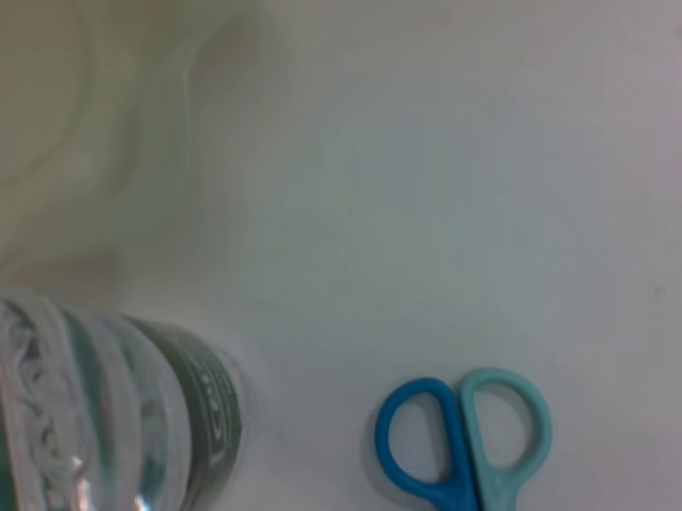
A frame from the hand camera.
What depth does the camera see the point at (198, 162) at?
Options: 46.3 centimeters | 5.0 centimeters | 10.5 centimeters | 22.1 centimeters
22.1 centimeters
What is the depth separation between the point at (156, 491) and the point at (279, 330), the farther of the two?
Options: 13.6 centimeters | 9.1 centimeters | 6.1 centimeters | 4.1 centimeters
9.1 centimeters
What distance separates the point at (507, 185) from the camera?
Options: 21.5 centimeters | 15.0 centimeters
21.5 centimeters
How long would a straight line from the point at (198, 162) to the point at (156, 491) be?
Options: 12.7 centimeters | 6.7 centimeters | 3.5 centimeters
12.7 centimeters
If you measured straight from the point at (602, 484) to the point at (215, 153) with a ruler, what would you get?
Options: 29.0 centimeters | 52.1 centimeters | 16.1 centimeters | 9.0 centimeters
16.1 centimeters
